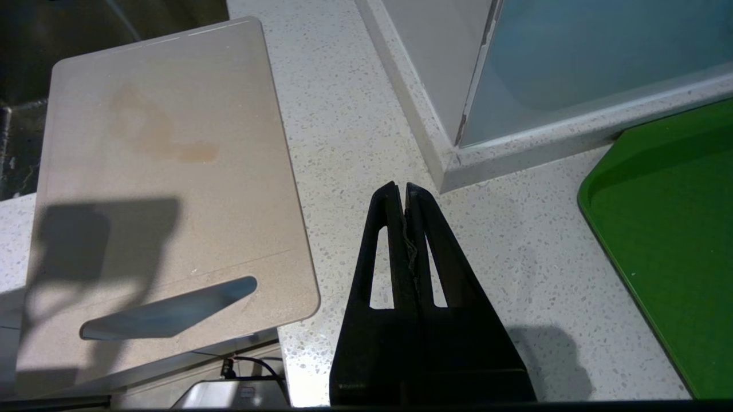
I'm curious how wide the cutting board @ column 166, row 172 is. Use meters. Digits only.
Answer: 0.273
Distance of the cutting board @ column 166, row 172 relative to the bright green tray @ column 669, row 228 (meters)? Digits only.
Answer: 0.509
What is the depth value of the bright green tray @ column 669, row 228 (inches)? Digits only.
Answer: 13.5
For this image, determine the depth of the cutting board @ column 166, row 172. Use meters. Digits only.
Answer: 0.400
